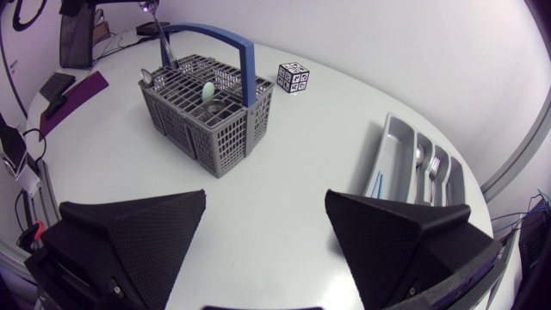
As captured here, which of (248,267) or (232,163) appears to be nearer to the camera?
(248,267)

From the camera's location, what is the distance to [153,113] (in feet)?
1.085

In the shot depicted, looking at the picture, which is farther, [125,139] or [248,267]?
[125,139]

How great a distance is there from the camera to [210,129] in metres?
0.232

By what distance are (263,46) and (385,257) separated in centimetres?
82.4

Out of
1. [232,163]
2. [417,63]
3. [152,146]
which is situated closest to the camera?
[232,163]

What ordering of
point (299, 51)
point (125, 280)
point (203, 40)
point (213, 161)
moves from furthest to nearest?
point (203, 40) > point (299, 51) > point (213, 161) > point (125, 280)

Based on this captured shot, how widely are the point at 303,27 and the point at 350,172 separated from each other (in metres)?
0.562

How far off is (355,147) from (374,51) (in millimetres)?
401

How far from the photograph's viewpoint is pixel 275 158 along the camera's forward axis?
36.4 centimetres

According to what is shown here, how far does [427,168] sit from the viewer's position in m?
0.342

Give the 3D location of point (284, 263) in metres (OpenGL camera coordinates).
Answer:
(0.024, -0.167, -0.239)

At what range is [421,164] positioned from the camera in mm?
375

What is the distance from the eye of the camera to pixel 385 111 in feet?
1.709

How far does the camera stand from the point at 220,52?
26.36 inches

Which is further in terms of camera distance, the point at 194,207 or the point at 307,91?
the point at 307,91

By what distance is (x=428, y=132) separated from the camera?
48.9 cm

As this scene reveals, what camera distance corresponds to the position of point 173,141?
1.155 feet

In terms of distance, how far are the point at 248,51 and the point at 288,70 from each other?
0.968ft

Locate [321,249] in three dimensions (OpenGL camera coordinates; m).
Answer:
(0.081, -0.156, -0.256)

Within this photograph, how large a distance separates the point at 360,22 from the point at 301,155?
20.16 inches

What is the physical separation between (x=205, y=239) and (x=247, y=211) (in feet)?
0.260

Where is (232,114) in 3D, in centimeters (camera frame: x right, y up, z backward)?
(-4.5, 4.0, -25.0)
